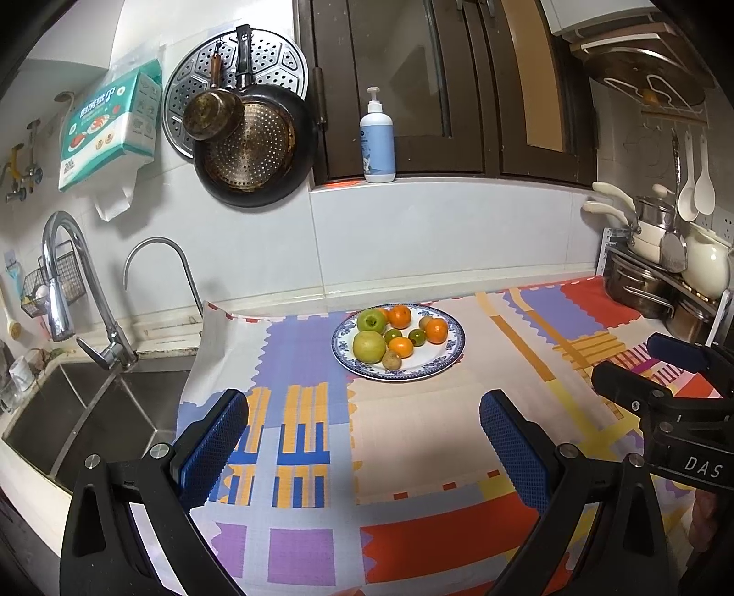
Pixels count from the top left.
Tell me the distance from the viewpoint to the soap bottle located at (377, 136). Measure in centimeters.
Looks like 42.6 centimeters.

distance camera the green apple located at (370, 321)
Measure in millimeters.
Approximately 466 millimeters.

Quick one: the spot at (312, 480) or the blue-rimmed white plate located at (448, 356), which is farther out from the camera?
The blue-rimmed white plate located at (448, 356) is the more distant one.

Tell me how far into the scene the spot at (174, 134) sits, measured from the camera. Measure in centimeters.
The spot at (174, 134) sits about 36.4 centimeters away.

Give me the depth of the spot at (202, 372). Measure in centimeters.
41.7 centimeters.

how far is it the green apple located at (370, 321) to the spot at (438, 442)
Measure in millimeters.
The distance is about 234 millimeters.

